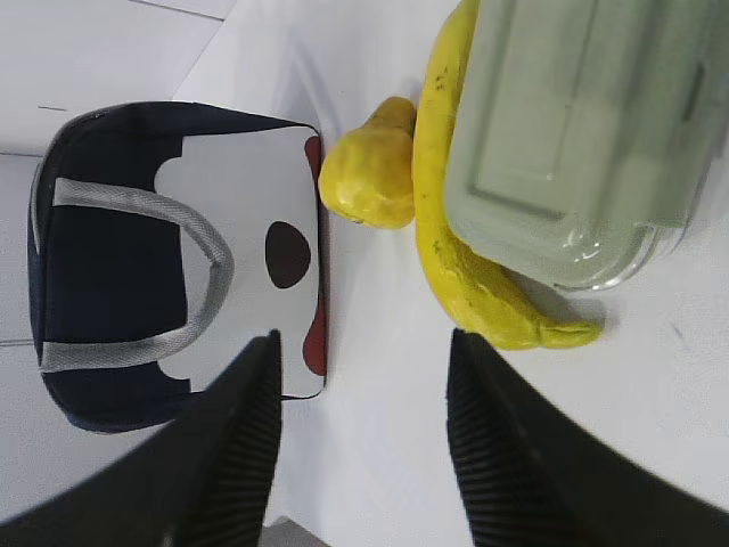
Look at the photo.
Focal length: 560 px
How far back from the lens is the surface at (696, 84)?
17.3 centimetres
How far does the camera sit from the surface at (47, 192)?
37.9 centimetres
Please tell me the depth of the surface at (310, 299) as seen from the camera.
45.8 centimetres
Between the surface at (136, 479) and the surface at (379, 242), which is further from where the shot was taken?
the surface at (379, 242)
